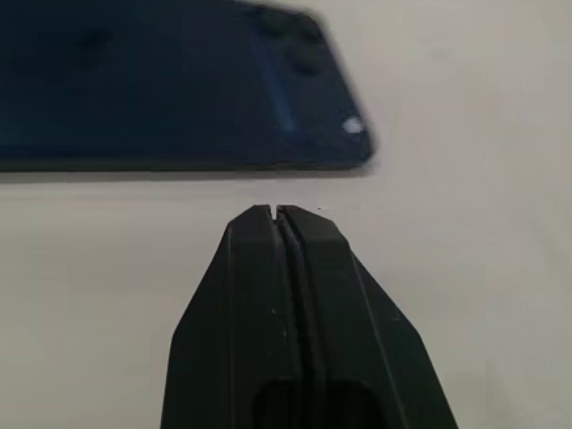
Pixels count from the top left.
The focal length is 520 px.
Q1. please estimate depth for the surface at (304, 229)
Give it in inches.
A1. ~3.2 in

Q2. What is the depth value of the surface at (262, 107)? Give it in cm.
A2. ~17.5 cm

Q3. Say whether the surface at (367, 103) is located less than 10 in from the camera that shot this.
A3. Yes

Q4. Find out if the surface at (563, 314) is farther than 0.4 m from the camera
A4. No

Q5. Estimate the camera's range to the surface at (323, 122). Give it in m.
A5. ~0.186 m

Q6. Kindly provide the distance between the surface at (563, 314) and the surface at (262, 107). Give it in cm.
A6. ~13.7 cm

